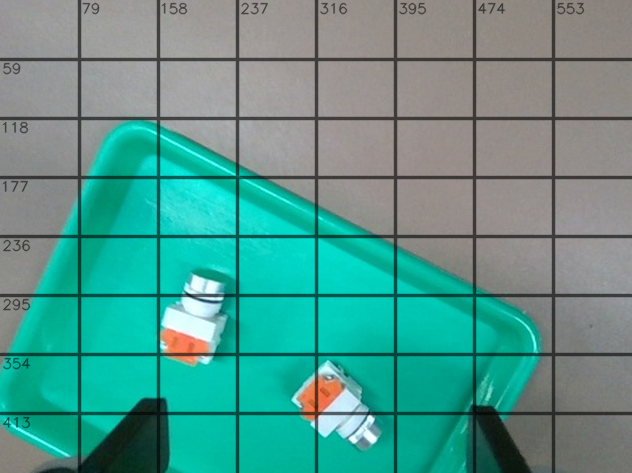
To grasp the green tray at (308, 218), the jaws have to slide left.
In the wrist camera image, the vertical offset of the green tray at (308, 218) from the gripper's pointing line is 6.2 cm up.
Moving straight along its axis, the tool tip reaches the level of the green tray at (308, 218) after 19.2 cm.
